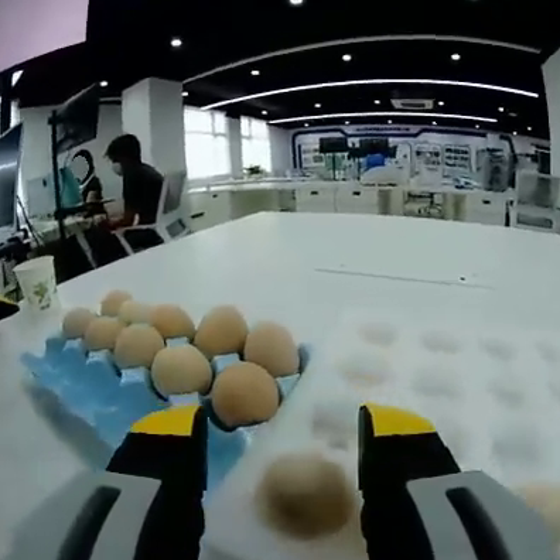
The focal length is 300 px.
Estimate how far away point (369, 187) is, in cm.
254.2
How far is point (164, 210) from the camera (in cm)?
189.8
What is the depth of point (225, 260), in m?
0.57
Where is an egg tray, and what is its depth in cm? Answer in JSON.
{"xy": [94, 399], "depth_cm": 17.1}
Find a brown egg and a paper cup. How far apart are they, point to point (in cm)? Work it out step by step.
Brown egg: at (272, 350), depth ≈ 19.9 cm
Paper cup: at (37, 279), depth ≈ 32.3 cm
Gap in the image plane ≈ 34.8 cm
Depth gap = 32.3 - 19.9 = 12.4 cm
Straight-line distance = √(gap in the image plane² + depth gap²) = √(34.8² + 12.4²) = 36.9 cm
